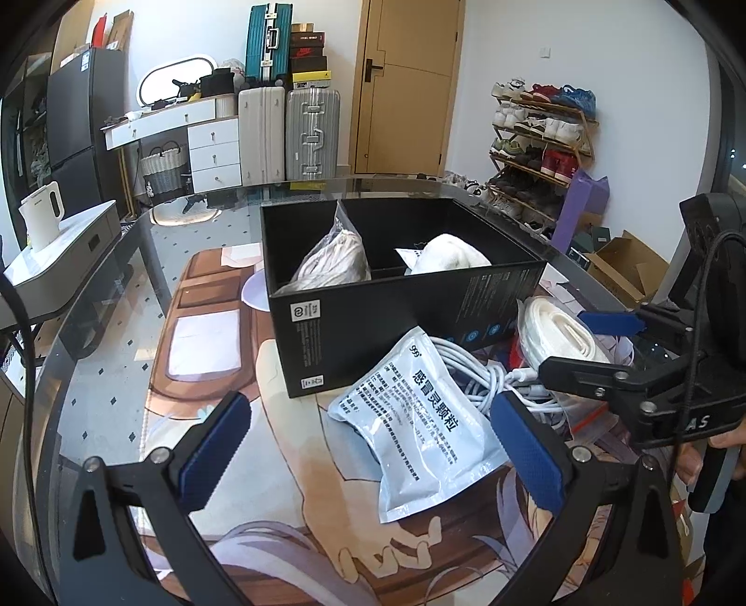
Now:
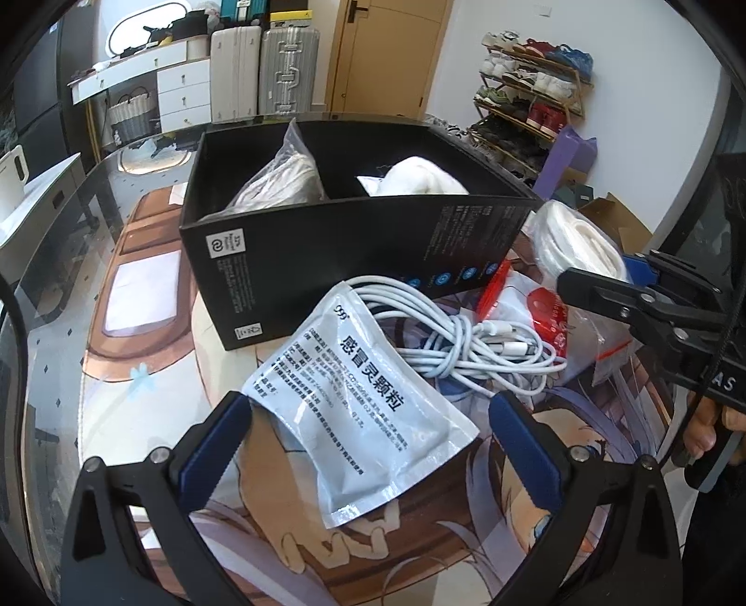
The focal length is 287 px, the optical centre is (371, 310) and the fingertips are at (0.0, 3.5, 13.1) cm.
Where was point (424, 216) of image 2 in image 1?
[456, 286]
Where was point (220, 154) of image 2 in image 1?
[279, 228]
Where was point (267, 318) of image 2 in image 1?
[329, 371]
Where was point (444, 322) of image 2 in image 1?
[481, 372]
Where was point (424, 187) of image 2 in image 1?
[455, 261]
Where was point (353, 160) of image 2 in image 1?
[392, 234]
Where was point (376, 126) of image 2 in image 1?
[410, 202]
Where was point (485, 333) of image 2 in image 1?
[514, 380]
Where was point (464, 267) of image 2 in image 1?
[490, 325]
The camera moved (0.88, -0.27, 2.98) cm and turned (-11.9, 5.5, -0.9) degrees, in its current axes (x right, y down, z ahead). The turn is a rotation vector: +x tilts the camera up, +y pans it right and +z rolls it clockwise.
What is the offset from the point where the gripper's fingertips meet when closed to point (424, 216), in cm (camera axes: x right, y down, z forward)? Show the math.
In image 1: (456, 286)
Lens distortion: too large to triangulate
Depth ≈ 11.5 cm
Right of the camera ≈ 2.2 cm
Down from the camera ≈ -4.0 cm
Offset = (right, down, depth) - fingertips = (2.2, -4.0, 11.5) - (0.0, 3.5, 13.1) = (2.2, -7.5, -1.6) cm
Between the fingers? no
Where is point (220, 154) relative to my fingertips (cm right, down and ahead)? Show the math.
In image 1: (279, 228)
Lens distortion: too large to triangulate
Depth ≈ 14.4 cm
Right of the camera ≈ -9.6 cm
Down from the camera ≈ -9.9 cm
Offset = (right, down, depth) - fingertips = (-9.6, -9.9, 14.4) - (0.0, 3.5, 13.1) = (-9.6, -13.4, 1.3) cm
Between the fingers? no
